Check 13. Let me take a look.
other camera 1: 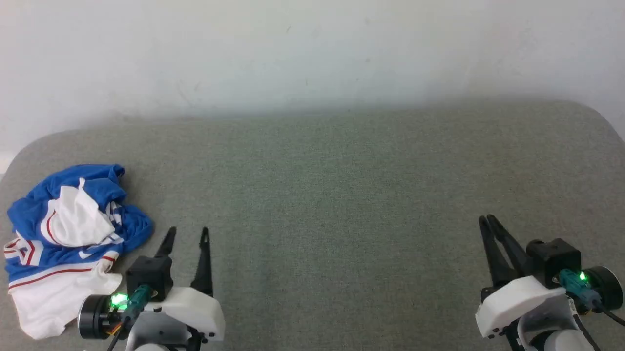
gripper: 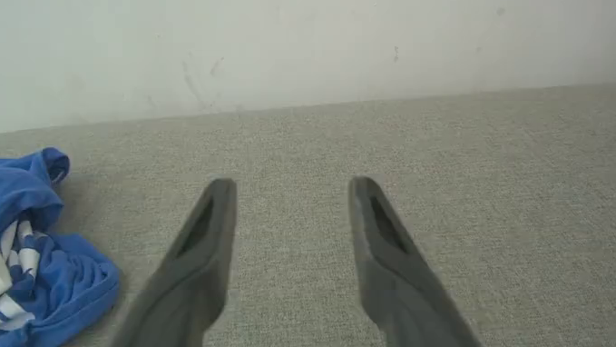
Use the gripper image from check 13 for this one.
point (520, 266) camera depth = 26.5 cm
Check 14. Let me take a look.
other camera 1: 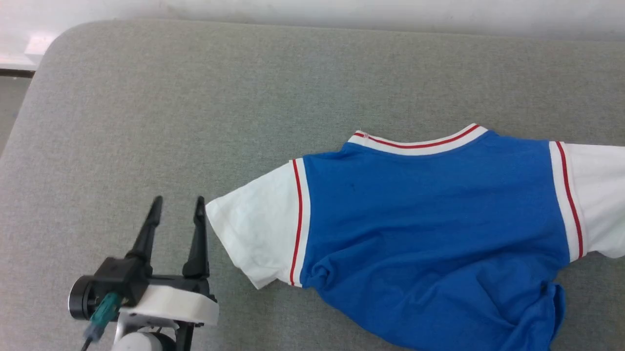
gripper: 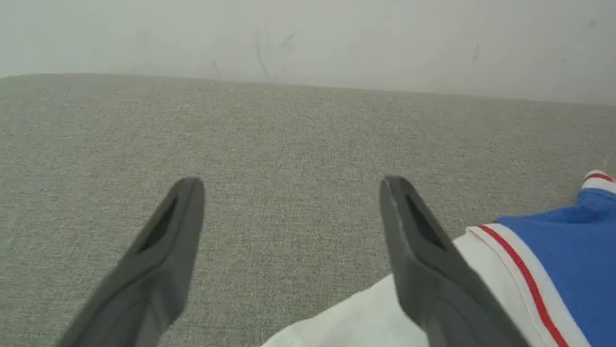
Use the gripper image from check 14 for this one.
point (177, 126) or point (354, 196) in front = point (354, 196)
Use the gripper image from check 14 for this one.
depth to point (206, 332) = 20.3 cm
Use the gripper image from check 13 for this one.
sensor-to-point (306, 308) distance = 25.0 cm
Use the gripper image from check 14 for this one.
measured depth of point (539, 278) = 22.1 cm
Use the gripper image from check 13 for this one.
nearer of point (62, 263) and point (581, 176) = point (62, 263)
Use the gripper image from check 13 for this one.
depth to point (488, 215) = 29.8 cm
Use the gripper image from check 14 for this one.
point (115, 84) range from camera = 41.1 cm
